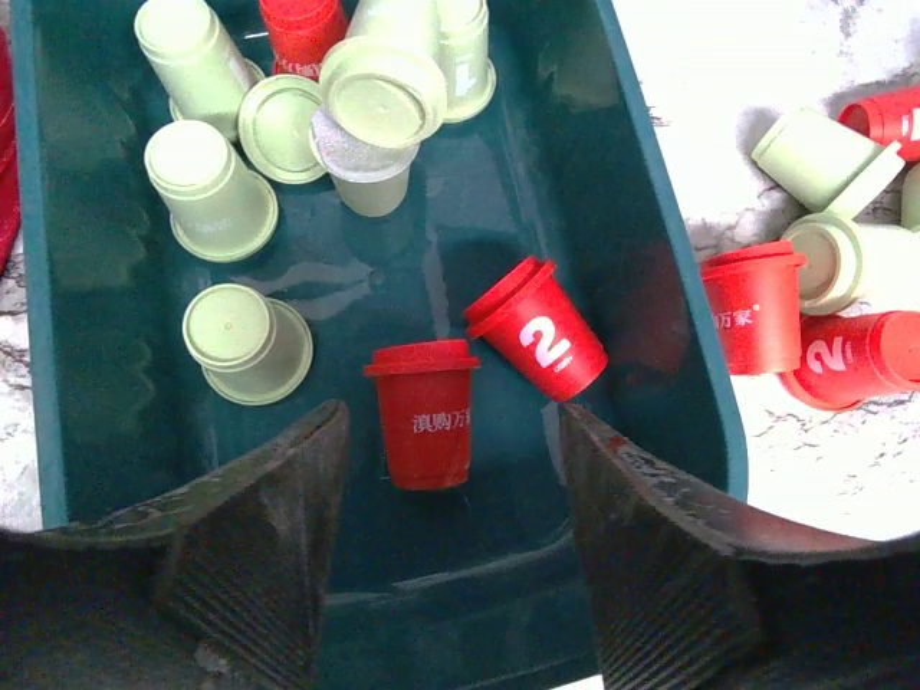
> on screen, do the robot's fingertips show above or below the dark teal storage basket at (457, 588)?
above
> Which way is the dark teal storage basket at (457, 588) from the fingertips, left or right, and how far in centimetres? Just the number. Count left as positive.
-0.6
